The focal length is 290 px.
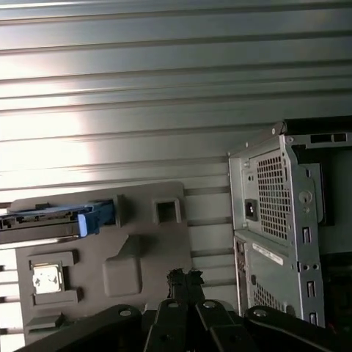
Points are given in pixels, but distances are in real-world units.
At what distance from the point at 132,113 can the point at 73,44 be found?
120 mm

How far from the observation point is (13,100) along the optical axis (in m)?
0.367

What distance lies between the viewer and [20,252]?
35.2cm

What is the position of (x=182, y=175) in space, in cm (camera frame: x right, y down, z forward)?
(0.9, -0.1, 37.6)

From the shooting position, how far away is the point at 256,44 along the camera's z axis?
0.390 m

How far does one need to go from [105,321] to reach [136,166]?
0.281 m

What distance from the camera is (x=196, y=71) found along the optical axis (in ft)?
1.258

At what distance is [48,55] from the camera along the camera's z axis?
37.2 cm

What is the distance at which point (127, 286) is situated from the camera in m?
0.224

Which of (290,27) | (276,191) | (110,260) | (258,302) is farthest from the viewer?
(290,27)

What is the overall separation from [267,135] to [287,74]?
0.196 meters

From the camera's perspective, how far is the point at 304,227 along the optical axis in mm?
206

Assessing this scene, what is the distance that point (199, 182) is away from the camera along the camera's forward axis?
1.237ft

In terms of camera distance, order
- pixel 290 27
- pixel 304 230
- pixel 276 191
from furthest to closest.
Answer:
pixel 290 27 > pixel 276 191 > pixel 304 230

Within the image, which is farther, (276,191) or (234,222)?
(234,222)

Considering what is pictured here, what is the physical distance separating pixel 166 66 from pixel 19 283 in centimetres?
33.3

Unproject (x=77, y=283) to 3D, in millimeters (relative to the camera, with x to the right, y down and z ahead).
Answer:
(-123, 134, 353)

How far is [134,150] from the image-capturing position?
14.71 inches

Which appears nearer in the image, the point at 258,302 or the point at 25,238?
the point at 25,238

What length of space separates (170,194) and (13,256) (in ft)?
0.707

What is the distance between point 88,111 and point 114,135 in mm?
46

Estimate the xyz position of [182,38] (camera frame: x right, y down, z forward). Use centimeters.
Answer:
(0.8, -18.2, 38.4)

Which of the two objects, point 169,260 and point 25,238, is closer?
point 25,238
